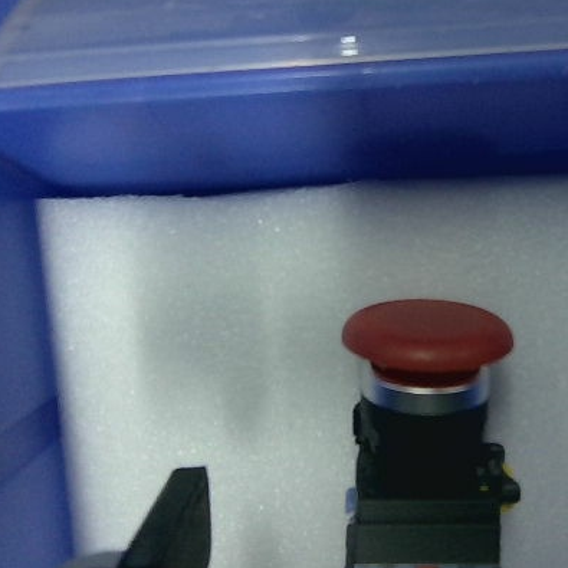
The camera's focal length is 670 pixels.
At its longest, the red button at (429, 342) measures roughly 1.5 in.
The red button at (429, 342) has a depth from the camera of 5.6 in.
